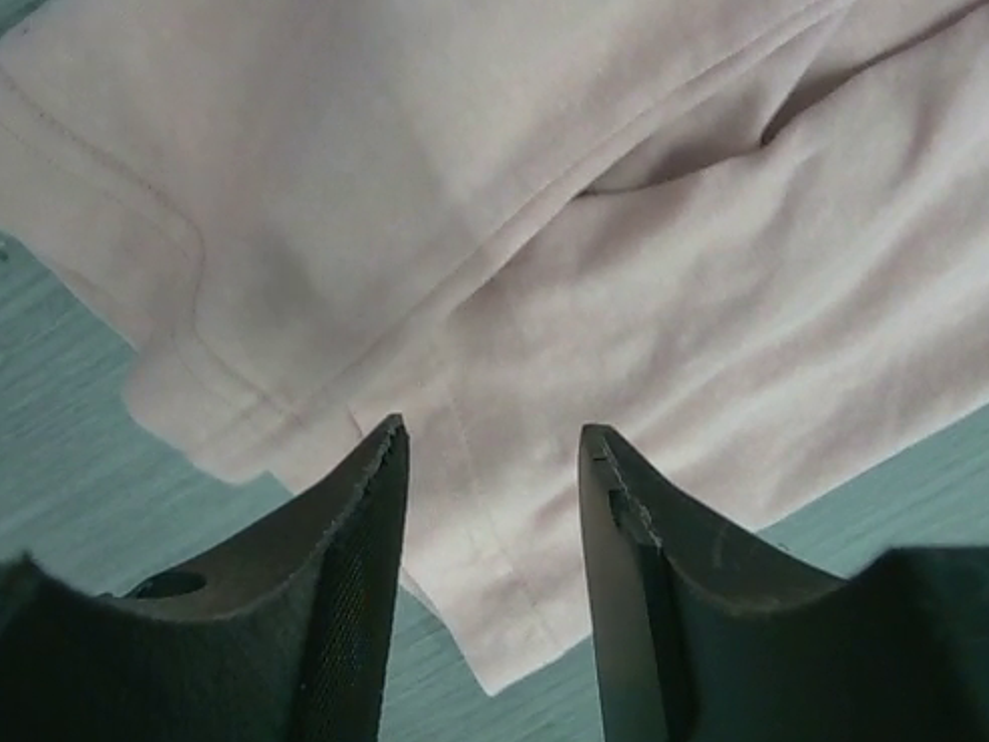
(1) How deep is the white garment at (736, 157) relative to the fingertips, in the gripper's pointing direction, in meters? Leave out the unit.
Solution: 0.055
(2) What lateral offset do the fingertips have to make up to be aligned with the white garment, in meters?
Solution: 0.051 to the right
